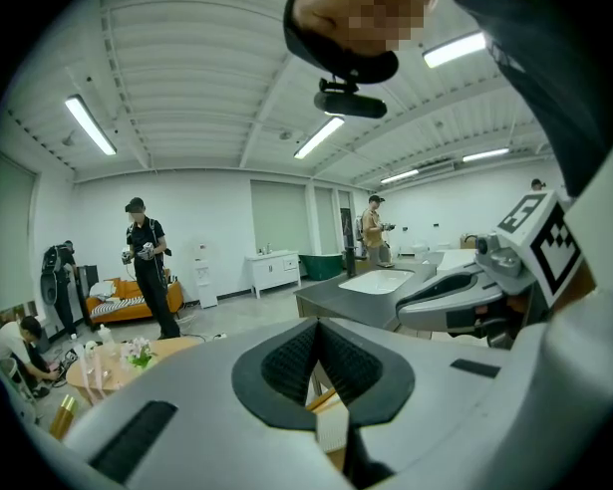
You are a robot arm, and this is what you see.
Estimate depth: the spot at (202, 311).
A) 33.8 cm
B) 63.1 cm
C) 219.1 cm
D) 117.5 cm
C) 219.1 cm

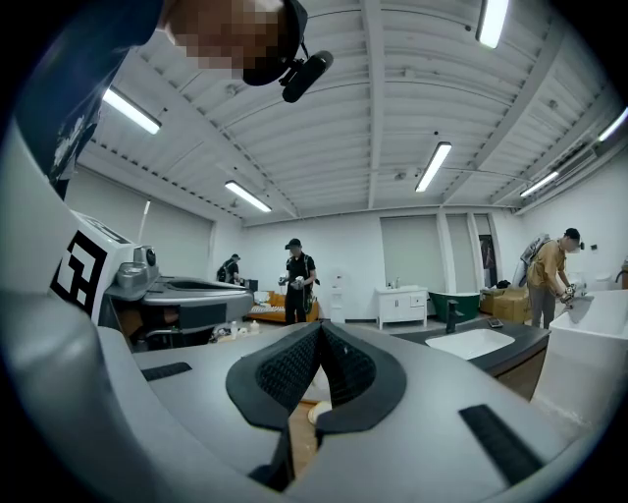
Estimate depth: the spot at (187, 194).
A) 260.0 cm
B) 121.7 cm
A) 260.0 cm

